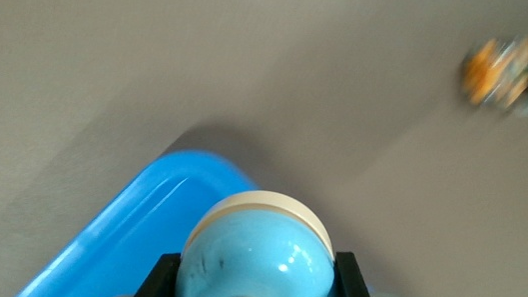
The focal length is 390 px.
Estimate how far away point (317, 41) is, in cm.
24.2
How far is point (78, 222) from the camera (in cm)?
25.2
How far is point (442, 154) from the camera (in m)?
0.268
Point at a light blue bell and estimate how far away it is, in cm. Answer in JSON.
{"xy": [257, 281], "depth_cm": 12.3}
